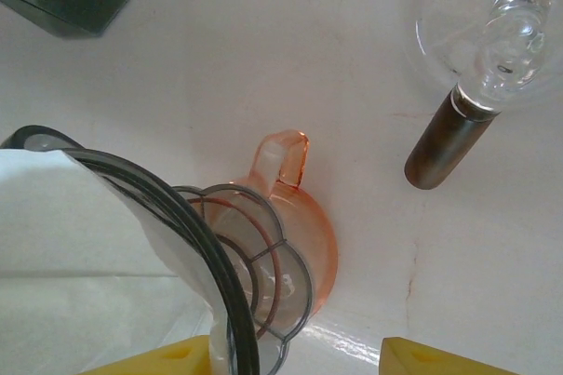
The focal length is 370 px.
Prompt: If you rotated this photo by 180 degrees, would the brown handle be the lower of the two, compared with the orange cup?
[A] yes
[B] no
Response: A

Prompt: To guard the orange cup against a sideways collision with the brown handle, on which side of the orange cup should a bumper go, right or left?
[A] left
[B] right
Response: B

Prompt: Stretching a string straight from the camera to each, which of the orange cup or the brown handle needs more string?
[A] the brown handle
[B] the orange cup
Response: B

Prompt: Would turning the camera left reduce the error in centring the brown handle?
[A] no
[B] yes
Response: A

Prompt: If this image loads line by line from the bottom up, which of the orange cup or the brown handle appears on screen first?
[A] the orange cup
[B] the brown handle
Response: A

